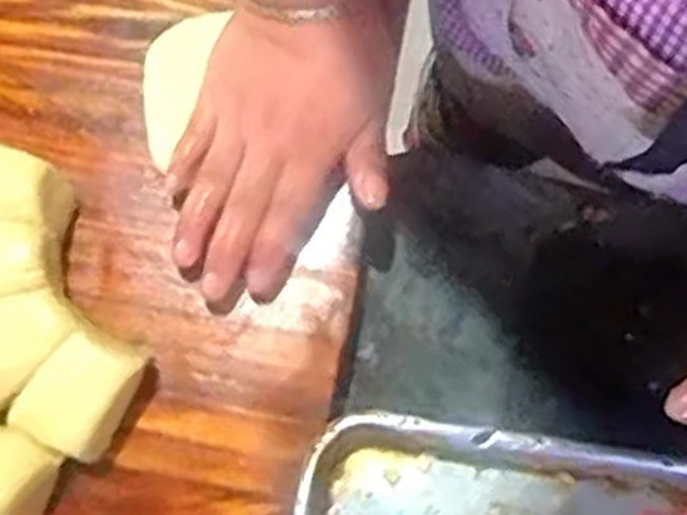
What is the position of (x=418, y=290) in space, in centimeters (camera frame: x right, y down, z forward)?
(4.5, 1.9, 57.8)

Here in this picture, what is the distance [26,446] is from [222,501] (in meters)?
0.103

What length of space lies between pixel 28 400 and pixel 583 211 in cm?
33.2

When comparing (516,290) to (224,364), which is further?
(516,290)

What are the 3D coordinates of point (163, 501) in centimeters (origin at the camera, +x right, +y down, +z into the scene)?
(-9.4, 12.7, 51.1)

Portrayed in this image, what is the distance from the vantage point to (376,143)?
0.511m

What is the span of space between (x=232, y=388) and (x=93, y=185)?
0.455ft

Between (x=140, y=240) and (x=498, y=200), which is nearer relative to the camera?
(x=140, y=240)

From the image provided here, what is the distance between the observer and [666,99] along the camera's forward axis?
40.1 centimetres

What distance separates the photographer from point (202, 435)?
511mm

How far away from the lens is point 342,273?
53.3 cm

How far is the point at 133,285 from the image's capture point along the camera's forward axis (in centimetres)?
52.8

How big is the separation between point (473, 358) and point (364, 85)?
0.588 feet

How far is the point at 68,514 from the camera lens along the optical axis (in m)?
0.512

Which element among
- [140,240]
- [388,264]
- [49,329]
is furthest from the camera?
[388,264]

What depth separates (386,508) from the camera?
0.541 meters

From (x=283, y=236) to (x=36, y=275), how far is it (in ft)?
0.414

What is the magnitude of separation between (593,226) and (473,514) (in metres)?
0.182

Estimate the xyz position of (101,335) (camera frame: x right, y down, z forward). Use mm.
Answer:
(-120, 39, 486)

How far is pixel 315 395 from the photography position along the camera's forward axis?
0.518 metres

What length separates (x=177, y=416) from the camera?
0.514 metres

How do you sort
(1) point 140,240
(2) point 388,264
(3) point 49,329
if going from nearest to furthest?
(3) point 49,329, (1) point 140,240, (2) point 388,264
